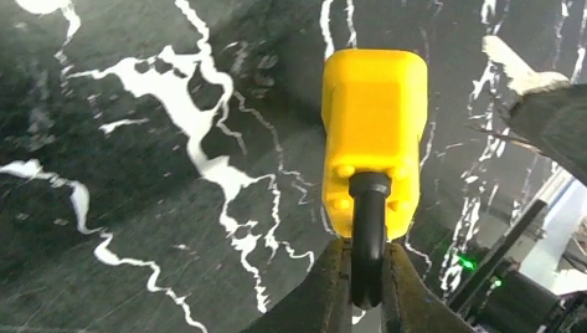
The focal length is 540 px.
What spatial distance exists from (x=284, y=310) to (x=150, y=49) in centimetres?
7.3

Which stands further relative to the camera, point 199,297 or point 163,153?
point 199,297

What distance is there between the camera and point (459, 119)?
0.894 ft

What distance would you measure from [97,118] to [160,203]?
3.4 cm

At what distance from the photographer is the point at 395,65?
0.452 ft

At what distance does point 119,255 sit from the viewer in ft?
0.512

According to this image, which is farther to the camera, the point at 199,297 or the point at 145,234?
the point at 199,297

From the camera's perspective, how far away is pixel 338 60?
0.143 m

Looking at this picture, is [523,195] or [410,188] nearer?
[410,188]

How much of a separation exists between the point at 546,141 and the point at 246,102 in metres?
0.103

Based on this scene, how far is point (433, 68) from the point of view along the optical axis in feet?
0.749

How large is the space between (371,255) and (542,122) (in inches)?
3.68

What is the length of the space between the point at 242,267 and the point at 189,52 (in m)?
0.088

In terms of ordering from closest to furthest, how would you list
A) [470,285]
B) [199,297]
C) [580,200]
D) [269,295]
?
[199,297] < [269,295] < [470,285] < [580,200]

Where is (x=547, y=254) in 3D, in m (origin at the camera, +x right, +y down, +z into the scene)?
(0.329, 0.113, 0.652)

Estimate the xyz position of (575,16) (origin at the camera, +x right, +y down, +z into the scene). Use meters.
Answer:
(0.180, -0.096, 0.323)

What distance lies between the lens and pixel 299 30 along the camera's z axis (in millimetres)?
163

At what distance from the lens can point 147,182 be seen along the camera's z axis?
0.151 meters

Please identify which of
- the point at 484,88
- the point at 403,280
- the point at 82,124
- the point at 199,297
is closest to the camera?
the point at 403,280

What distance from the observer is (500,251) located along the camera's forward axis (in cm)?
44.7

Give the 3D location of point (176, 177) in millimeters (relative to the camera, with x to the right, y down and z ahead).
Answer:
(-32, 3, 157)

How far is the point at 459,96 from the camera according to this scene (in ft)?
0.850

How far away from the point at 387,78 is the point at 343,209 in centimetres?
3.5
